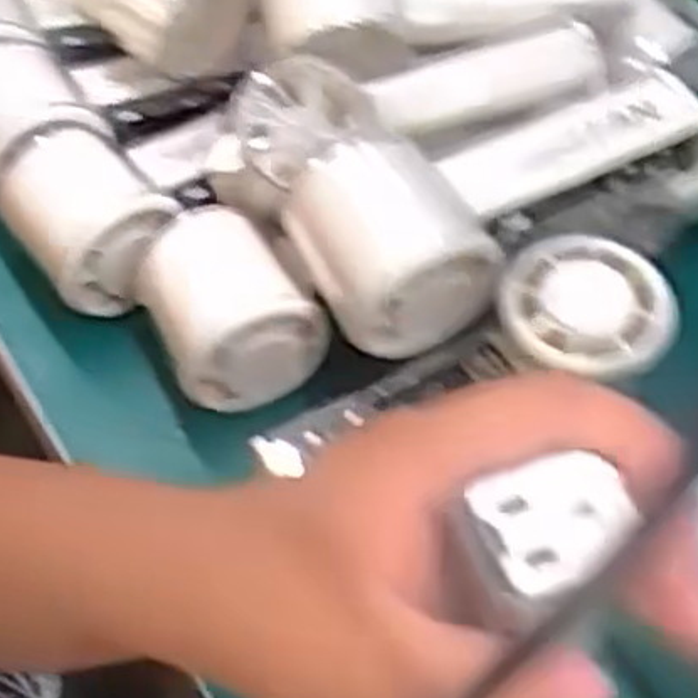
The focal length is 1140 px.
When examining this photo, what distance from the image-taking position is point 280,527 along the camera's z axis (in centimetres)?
26.5

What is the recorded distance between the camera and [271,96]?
1.377 ft

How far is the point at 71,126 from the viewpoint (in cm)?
45.2

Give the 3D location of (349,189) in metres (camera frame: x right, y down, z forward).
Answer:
(-0.001, -0.055, 0.391)

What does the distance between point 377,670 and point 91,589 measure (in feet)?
0.258

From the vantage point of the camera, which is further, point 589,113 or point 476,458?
point 589,113

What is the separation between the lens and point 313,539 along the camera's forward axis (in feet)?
0.850

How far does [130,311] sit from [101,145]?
0.069m

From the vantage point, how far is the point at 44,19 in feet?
1.680

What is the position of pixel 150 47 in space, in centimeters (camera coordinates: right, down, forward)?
(-8.5, -12.8, 47.5)

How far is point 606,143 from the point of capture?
0.413 meters

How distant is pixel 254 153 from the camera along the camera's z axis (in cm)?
41.1

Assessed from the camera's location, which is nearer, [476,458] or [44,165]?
[476,458]

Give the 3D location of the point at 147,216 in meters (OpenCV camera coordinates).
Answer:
(-0.078, -0.051, 0.429)

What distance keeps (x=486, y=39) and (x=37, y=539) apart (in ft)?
0.918

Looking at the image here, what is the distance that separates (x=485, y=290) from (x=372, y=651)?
177mm

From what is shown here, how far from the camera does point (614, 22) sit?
0.483m

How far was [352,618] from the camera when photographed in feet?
0.842

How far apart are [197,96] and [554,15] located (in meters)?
0.157

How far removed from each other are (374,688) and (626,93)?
258 millimetres
